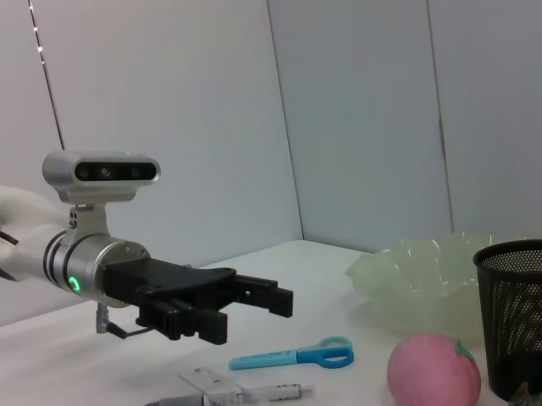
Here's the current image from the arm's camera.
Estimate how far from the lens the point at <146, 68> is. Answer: ~33.7 in
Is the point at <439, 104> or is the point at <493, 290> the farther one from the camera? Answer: The point at <439, 104>
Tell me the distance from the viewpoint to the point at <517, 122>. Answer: ~22.3 in
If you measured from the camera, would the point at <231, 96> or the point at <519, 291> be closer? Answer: The point at <519, 291>
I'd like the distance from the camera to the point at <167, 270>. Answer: ~16.2 in
